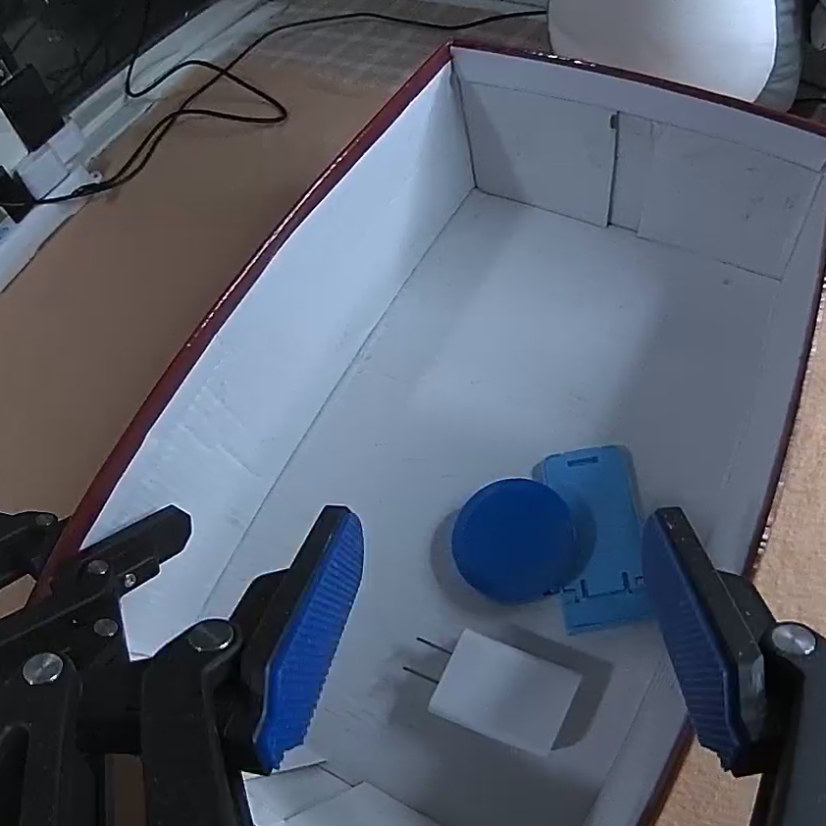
Input: How much jaw opening does the blue disc at column 516, row 542 require?
Output: 1.9 in
Input: Let me know the depth of the blue disc at column 516, row 542.
Output: 9.0 in
